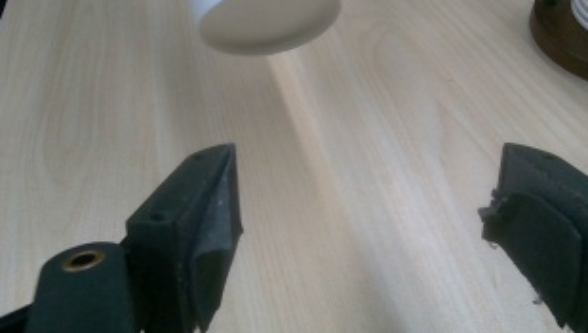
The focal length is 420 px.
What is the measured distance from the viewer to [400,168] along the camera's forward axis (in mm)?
192

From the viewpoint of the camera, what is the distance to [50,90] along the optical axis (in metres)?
0.26

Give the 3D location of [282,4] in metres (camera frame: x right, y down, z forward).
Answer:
(-0.004, -0.054, 0.137)

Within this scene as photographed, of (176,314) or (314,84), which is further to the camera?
(314,84)

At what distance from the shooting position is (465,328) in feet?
0.48

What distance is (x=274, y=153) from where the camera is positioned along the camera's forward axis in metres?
0.21

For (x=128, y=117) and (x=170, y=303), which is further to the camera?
(x=128, y=117)

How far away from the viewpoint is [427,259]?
16.5cm

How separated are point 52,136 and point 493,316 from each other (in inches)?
9.23

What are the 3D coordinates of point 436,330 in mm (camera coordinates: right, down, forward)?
(52, 59, 149)

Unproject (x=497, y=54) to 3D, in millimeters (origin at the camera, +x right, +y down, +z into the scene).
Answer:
(119, -65, 228)

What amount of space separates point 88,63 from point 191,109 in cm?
8.9

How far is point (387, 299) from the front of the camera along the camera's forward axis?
158 mm

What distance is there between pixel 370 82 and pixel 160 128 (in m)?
0.12

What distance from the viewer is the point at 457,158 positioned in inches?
7.48

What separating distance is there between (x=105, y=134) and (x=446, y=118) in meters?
0.18

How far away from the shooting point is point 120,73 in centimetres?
26.4

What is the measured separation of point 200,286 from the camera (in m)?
0.08

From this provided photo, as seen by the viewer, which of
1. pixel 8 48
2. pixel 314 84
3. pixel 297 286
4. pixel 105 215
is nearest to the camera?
pixel 297 286

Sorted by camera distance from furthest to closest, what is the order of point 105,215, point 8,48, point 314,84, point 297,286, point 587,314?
point 8,48 → point 314,84 → point 105,215 → point 297,286 → point 587,314

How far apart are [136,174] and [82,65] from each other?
0.351ft

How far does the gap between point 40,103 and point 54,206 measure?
0.269ft

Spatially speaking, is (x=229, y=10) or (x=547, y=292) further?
(x=229, y=10)
